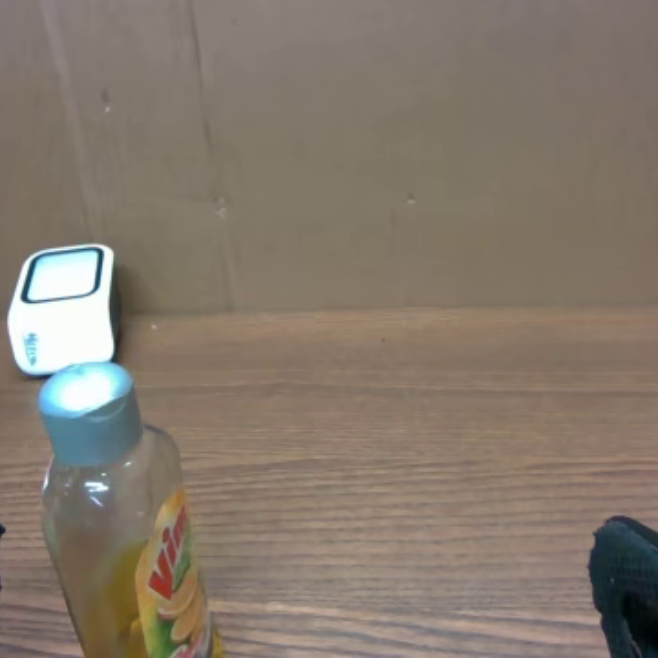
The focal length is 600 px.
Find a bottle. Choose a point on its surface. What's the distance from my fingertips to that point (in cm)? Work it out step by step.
Where the fingertips would meet: at (307, 544), depth ≈ 9.5 cm
Bottle: at (117, 529), depth ≈ 20.2 cm
Ahead = object depth − fingertip depth = 20.2 − 9.5 = 10.7 cm
Right of the fingertips ≈ -6.5 cm
Down from the fingertips ≈ 3.5 cm
Distance = √(ahead² + right² + down²) = √(10.7² + (-6.5)² + 3.5²) = 13.0 cm
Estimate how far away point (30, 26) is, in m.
0.558
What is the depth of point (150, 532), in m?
0.208
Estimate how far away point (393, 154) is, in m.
0.569
